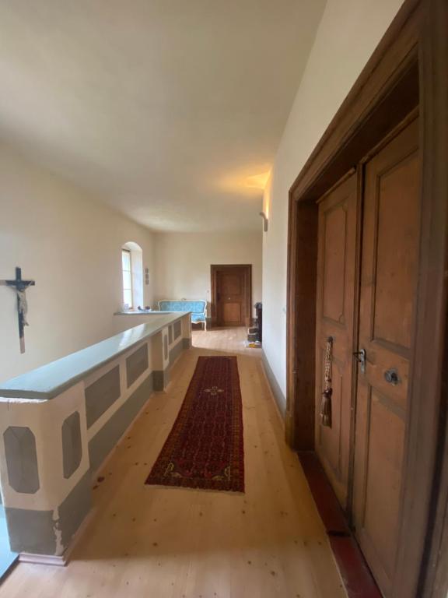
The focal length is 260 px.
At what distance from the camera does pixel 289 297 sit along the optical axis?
1.98m

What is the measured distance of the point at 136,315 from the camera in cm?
519

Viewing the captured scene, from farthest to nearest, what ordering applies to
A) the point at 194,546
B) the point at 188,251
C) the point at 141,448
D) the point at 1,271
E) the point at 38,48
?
the point at 188,251, the point at 1,271, the point at 141,448, the point at 38,48, the point at 194,546

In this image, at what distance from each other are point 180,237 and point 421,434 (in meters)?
7.68

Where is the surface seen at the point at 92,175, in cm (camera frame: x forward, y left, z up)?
(354, 182, 170)

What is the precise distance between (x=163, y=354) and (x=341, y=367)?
7.01 ft

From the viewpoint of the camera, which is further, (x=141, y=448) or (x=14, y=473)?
(x=141, y=448)

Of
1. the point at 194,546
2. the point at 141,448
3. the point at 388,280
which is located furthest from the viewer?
the point at 141,448

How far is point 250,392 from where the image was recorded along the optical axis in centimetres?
310

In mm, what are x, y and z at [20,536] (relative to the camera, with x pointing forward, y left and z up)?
(1232, 977, -1137)

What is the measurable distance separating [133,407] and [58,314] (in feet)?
6.75

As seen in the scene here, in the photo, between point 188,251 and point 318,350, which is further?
point 188,251

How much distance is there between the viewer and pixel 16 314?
2920mm

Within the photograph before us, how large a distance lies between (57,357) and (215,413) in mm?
2485

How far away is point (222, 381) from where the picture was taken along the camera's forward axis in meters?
3.41

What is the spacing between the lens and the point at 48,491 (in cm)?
119

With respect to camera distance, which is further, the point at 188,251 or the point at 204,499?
the point at 188,251

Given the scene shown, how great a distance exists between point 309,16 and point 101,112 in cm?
168

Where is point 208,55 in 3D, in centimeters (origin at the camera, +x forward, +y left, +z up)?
(161, 9, 152)

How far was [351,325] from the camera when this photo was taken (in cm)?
136

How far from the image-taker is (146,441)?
84.4 inches

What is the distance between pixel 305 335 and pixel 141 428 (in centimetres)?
169

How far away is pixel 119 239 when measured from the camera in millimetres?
5555
